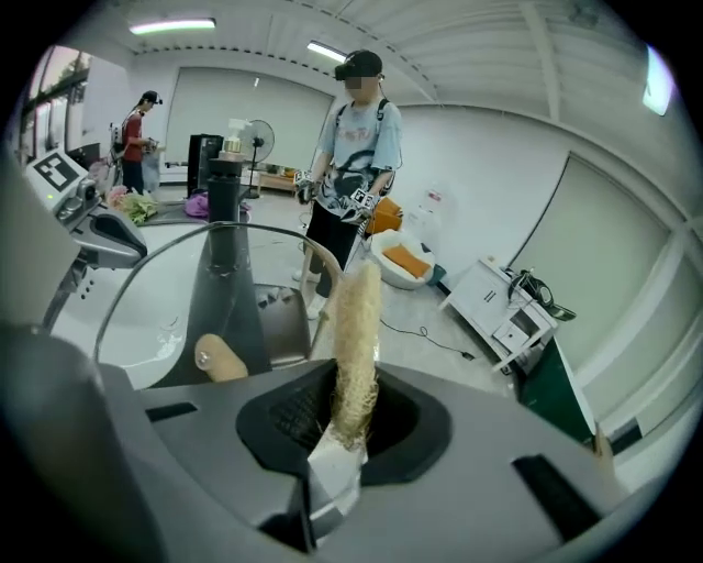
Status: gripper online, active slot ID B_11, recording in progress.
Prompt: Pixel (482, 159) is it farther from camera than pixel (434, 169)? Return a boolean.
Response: false

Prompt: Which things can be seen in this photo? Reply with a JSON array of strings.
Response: ["person in a light blue T-shirt", "person in a red top", "standing fan", "loofah-like tan object", "white round chair", "orange cushion", "white cabinet", "black cables", "ceiling lights", "chair", "pump bottle"]

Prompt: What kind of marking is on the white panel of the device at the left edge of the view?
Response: A black-and-white square fiducial marker

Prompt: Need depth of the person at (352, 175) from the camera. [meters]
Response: Looks like 0.81 meters.

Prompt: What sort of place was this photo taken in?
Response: It is an indoor room with white walls, a pale floor and ceiling strip lights.

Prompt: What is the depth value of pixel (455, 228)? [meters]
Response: It's 2.10 meters away.

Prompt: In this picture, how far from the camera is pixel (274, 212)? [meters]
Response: It's about 2.61 meters away.

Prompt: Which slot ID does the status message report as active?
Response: B_11

